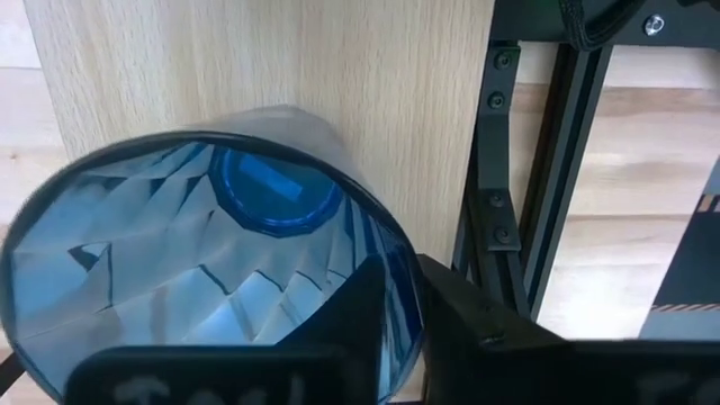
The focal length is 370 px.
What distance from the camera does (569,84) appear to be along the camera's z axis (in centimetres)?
20.6

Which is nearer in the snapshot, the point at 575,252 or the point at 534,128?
the point at 534,128

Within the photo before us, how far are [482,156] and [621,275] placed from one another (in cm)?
19.0

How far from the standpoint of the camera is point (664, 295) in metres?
0.31

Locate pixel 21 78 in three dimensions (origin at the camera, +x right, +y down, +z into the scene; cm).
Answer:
(-18.4, -6.8, 19.5)

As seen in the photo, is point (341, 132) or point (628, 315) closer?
point (341, 132)

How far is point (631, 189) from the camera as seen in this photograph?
25.8 centimetres

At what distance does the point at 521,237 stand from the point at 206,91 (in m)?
0.22

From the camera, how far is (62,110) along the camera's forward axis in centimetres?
16.3

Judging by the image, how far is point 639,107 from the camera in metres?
0.23

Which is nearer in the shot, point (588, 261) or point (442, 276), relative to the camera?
point (442, 276)

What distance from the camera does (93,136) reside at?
0.556 ft

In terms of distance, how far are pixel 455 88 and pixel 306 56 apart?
7.2 cm

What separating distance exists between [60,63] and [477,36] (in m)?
0.18

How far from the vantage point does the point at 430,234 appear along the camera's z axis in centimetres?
21.1

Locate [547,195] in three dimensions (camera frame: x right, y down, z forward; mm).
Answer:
(122, -6, 237)

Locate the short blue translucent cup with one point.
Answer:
(203, 259)

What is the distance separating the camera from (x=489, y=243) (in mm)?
198
